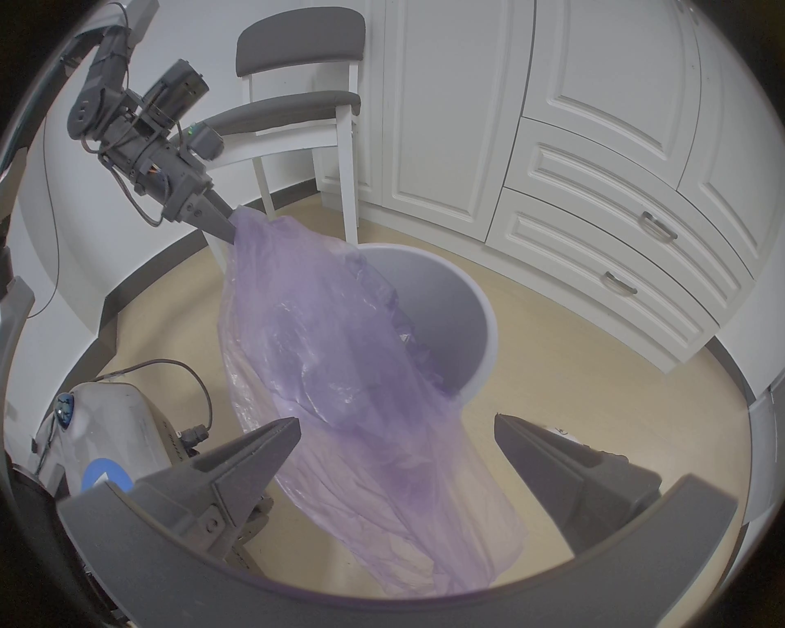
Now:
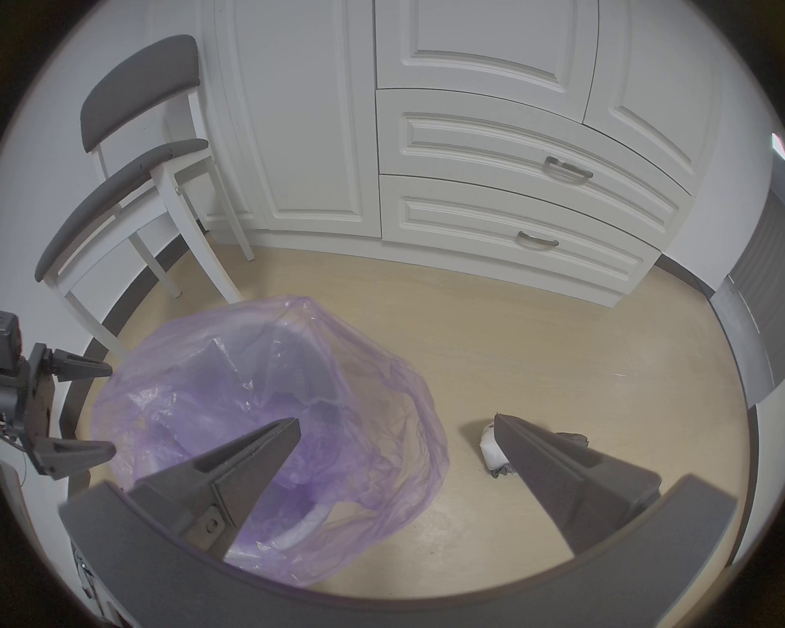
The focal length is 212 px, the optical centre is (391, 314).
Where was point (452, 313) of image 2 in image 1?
[531, 326]
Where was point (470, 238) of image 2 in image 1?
[563, 265]
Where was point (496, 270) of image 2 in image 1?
[576, 303]
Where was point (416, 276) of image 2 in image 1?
[504, 286]
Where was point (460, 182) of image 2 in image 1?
[569, 213]
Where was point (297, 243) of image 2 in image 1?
[403, 226]
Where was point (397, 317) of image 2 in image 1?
hidden
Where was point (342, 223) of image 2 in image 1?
[454, 220]
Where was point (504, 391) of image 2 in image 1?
[562, 406]
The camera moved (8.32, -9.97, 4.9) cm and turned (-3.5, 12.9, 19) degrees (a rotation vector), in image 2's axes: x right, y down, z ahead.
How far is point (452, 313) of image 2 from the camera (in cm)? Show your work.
Match in image 1: (531, 326)
Lens distortion: too large to triangulate
Depth by eye ≈ 51.7 cm
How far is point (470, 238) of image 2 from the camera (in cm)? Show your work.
Match in image 1: (563, 265)
Lens distortion: too large to triangulate
Depth by eye ≈ 49.8 cm
